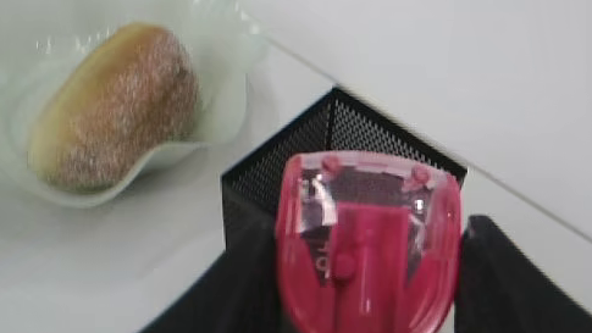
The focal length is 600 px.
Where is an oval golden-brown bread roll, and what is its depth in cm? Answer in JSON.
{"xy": [116, 104], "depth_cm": 32.0}
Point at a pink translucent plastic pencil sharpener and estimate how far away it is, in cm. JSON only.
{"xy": [365, 266], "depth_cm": 11.1}
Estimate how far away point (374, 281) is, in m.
0.110
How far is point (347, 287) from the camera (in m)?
0.110
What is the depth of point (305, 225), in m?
0.112
